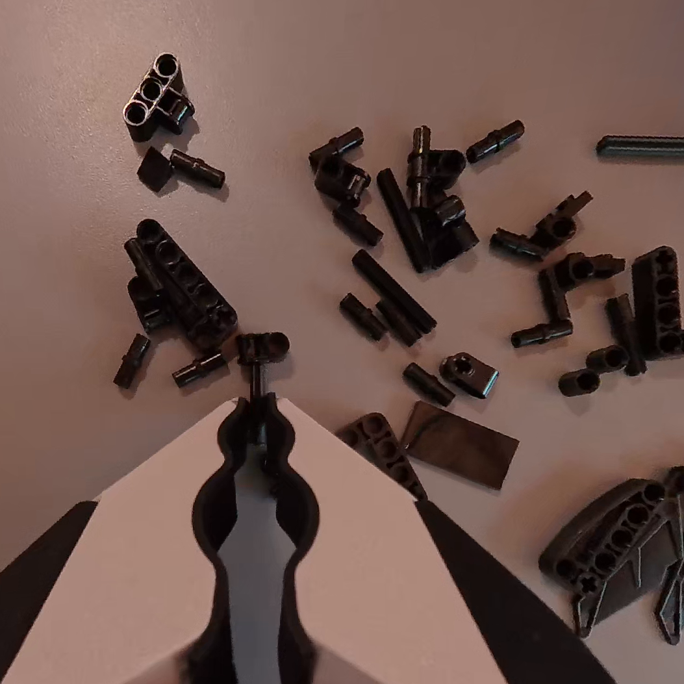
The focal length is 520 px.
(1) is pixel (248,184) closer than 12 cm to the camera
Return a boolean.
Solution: false
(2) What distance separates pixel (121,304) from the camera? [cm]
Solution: approximately 15.3 cm
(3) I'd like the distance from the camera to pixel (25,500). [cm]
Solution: approximately 13.5 cm
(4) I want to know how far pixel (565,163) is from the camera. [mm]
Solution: approximately 184 mm
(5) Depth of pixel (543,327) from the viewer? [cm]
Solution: approximately 16.7 cm
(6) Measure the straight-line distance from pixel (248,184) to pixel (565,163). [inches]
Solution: approximately 3.7 in
